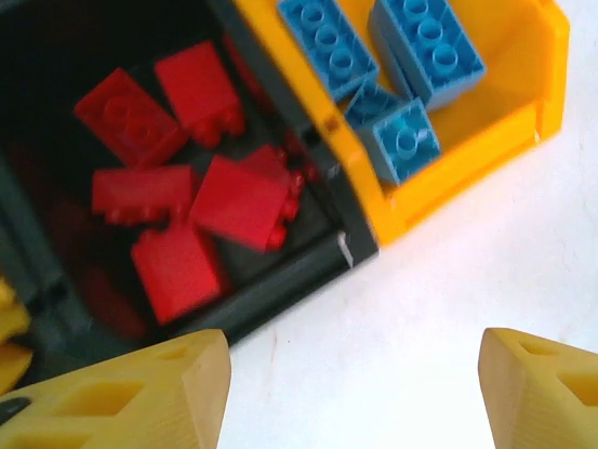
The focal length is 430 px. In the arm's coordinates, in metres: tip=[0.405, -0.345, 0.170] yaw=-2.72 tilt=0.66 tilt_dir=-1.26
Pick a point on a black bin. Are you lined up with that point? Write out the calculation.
Black bin: pixel (282, 296)
Spot straight below the gripper: (331, 308)
Offset right in the picture ≈ -0.024 m
Offset up in the picture ≈ 0.007 m
Picture right, in the arm's axes = (cos(yaw), sin(yaw)) = (cos(-2.72), sin(-2.72)) = (-0.912, -0.409)
Picture up, in the arm's axes = (-sin(yaw), cos(yaw)) = (0.409, -0.912)
Move = offset right × picture right + offset up × picture up = -0.024 × (-0.912, -0.409) + 0.007 × (0.409, -0.912) = (0.025, 0.003) m
Goal = tip + move = (0.405, -0.345) + (0.025, 0.003) = (0.430, -0.342) m
Distance to move = √(0.025² + 0.003²) = 0.025 m
Lined up (within 0.02 m)? 0.025 ≥ 0.02, so no
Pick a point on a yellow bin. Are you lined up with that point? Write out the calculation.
Yellow bin: pixel (552, 41)
Spot straight below the gripper: (331, 308)
Offset right in the picture ≈ 0.098 m
Offset up in the picture ≈ 0.121 m
Picture right, in the arm's axes = (cos(yaw), sin(yaw)) = (cos(-2.72), sin(-2.72)) = (-0.912, -0.409)
Picture up, in the arm's axes = (-sin(yaw), cos(yaw)) = (0.409, -0.912)
Move = offset right × picture right + offset up × picture up = 0.098 × (-0.912, -0.409) + 0.121 × (0.409, -0.912) = (-0.040, -0.150) m
Goal = tip + move = (0.405, -0.345) + (-0.040, -0.150) = (0.365, -0.495) m
Distance to move = √((-0.040)² + (-0.150)²) = 0.155 m
Lined up (within 0.02 m)? 0.155 ≥ 0.02, so no
